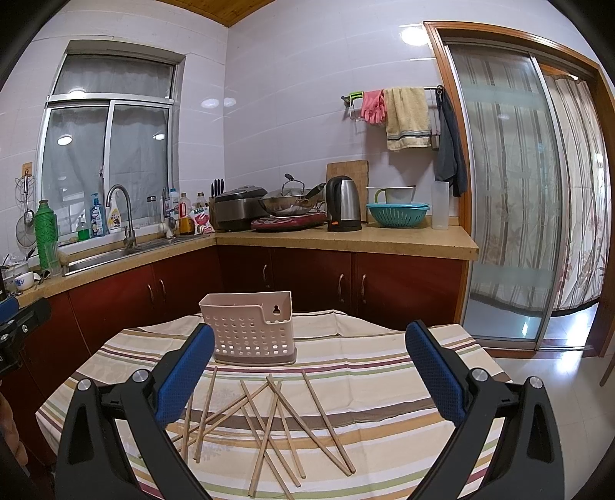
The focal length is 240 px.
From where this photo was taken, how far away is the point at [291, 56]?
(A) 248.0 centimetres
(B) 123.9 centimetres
B
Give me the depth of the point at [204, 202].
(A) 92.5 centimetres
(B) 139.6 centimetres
B
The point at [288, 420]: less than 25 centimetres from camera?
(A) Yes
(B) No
B
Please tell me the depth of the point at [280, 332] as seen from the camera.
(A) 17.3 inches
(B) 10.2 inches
A
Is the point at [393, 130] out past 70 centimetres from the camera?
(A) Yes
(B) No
A
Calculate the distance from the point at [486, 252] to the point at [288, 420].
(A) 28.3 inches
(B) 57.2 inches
B
